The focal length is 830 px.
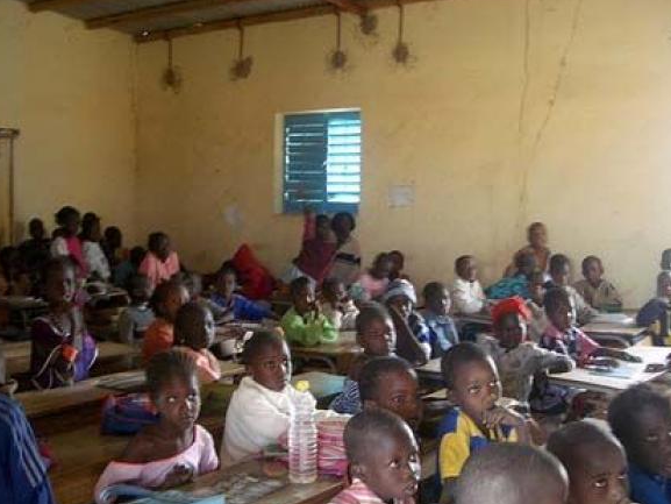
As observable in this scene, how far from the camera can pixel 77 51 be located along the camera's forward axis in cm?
934

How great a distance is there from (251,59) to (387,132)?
197 cm

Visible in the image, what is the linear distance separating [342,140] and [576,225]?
263 cm

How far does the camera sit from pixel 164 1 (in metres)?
8.52

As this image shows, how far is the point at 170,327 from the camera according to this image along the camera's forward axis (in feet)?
14.4

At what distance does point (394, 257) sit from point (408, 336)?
287 centimetres

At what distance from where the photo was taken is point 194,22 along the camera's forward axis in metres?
9.46

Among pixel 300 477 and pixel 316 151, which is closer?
pixel 300 477

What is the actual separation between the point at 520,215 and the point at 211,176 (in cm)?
375

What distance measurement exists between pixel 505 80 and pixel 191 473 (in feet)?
19.5

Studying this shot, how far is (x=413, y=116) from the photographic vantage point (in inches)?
322

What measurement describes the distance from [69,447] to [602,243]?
17.9ft

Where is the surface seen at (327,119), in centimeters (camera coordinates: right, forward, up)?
(-9, 881, 141)

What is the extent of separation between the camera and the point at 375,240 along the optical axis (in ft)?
27.7

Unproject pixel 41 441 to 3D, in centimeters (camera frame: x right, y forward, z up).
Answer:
(-110, 311, -71)

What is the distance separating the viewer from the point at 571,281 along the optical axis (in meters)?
7.30

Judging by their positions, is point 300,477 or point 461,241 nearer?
point 300,477

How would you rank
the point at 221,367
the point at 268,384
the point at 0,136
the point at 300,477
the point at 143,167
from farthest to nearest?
the point at 143,167, the point at 0,136, the point at 221,367, the point at 268,384, the point at 300,477

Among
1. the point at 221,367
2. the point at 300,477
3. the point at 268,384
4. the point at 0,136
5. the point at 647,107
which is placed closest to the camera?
the point at 300,477

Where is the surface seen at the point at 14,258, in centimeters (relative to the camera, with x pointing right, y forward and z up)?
(-290, 748, -6)

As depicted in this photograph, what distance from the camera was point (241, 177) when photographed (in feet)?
30.7

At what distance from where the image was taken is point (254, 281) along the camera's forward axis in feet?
28.0
